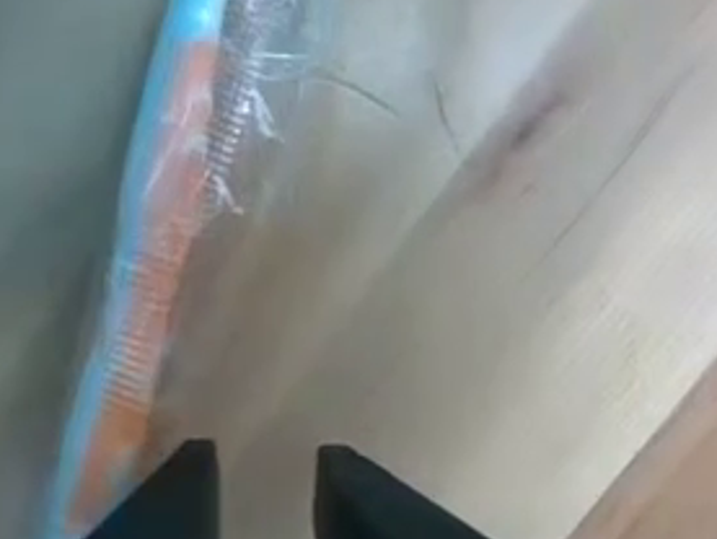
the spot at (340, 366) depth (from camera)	11 centimeters.
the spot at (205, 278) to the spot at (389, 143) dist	3 centimeters.
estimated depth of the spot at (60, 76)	10 centimeters.
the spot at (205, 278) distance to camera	10 centimeters.
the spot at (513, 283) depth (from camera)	11 centimeters.
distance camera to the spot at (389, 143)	11 centimeters.
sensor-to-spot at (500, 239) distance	11 centimeters.
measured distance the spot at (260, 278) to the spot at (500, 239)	3 centimeters.
